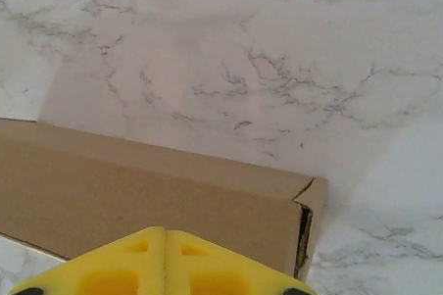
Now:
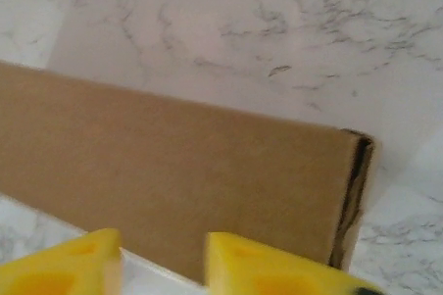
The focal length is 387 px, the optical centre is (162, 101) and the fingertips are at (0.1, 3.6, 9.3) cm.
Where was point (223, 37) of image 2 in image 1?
[196, 95]
